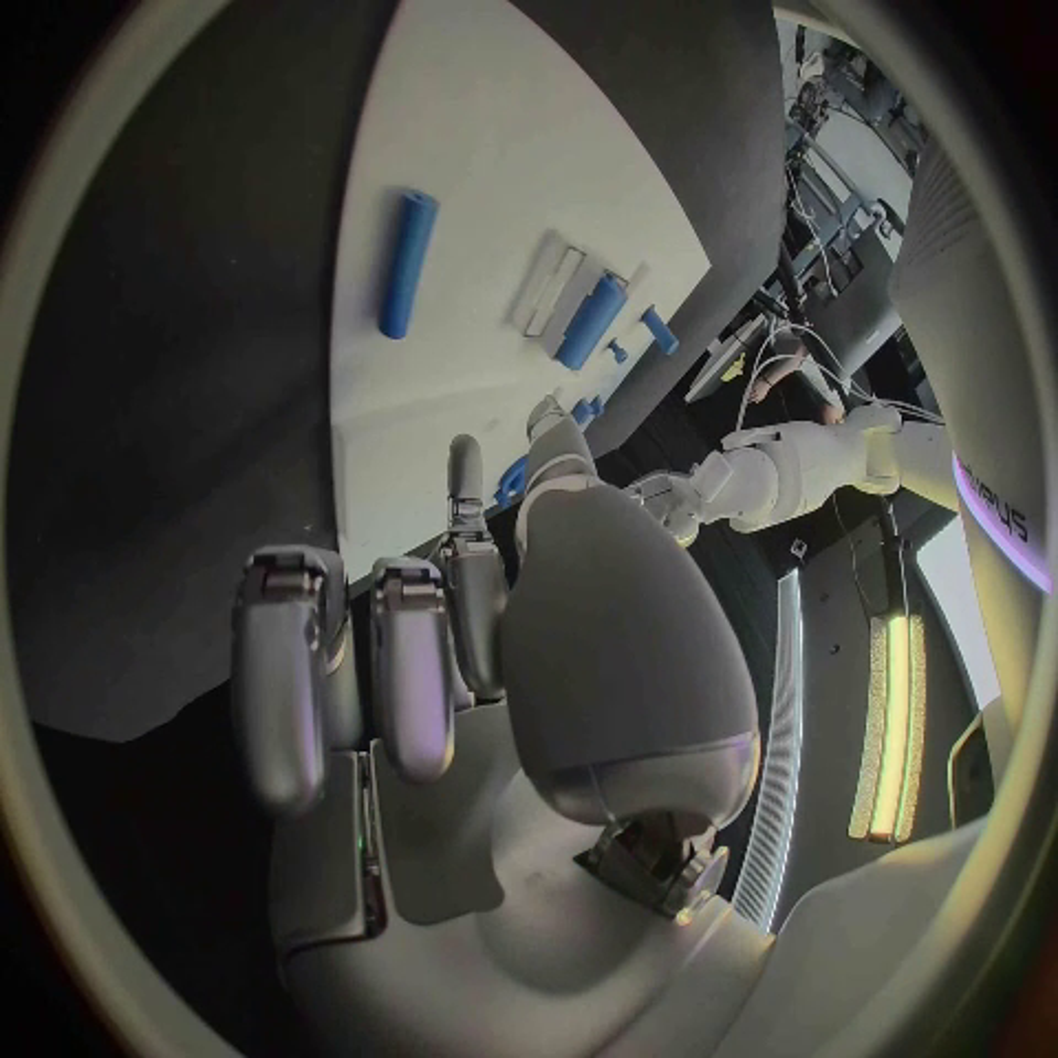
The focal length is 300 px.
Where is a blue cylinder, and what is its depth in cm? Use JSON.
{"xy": [607, 298], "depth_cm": 16.5}
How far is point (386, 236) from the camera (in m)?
0.087
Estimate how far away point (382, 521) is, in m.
0.260
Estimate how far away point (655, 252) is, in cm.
19.3
